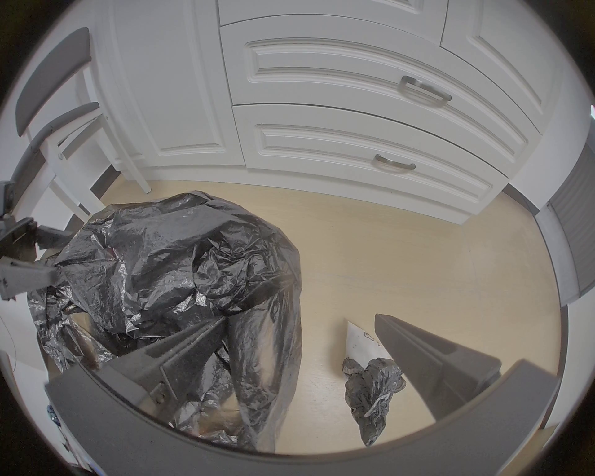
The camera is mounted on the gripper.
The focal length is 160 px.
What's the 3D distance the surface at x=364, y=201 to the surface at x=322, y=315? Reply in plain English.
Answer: Going straight from the surface at x=364, y=201 to the surface at x=322, y=315 covers 0.368m.
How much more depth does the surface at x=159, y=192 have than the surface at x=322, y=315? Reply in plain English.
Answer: Seen from the camera, the surface at x=159, y=192 lies further off than the surface at x=322, y=315 by about 0.200m.
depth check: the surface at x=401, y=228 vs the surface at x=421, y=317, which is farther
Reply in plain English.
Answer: Comparing how far the surface at x=401, y=228 and the surface at x=421, y=317 are from the camera, the farther is the surface at x=401, y=228.
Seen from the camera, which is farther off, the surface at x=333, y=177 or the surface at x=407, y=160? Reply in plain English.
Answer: Of the two, the surface at x=333, y=177 and the surface at x=407, y=160, the farther is the surface at x=333, y=177.
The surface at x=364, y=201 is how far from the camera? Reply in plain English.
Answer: The scene depth at the surface at x=364, y=201 is 0.487m.
